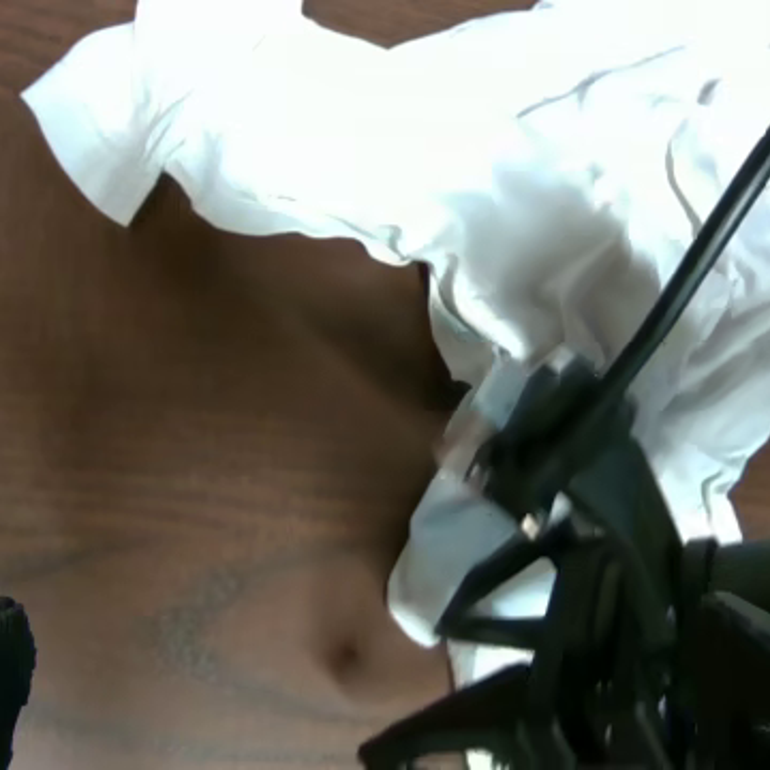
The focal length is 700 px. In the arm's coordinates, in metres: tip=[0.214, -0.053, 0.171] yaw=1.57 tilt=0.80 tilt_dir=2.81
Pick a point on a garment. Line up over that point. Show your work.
Garment: pixel (570, 195)
Going straight down, the gripper lands at: (203, 604)
Error right in the picture ≈ 0.165 m
Error up in the picture ≈ 0.196 m
Picture right, in the arm's axes = (cos(yaw), sin(yaw)) = (cos(1.57), sin(1.57)) = (0.001, 1.000)
Picture up, in the arm's axes = (-sin(yaw), cos(yaw)) = (-1.000, 0.001)
Move = error right × picture right + error up × picture up = 0.165 × (0.001, 1.000) + 0.196 × (-1.000, 0.001) = (-0.196, 0.165) m
New position = tip + move = (0.214, -0.053) + (-0.196, 0.165) = (0.018, 0.112) m
Distance to move = √((-0.196)² + 0.165²) = 0.256 m
Lined up to begin with (within 0.02 m)? 0.256 ≥ 0.02, so no
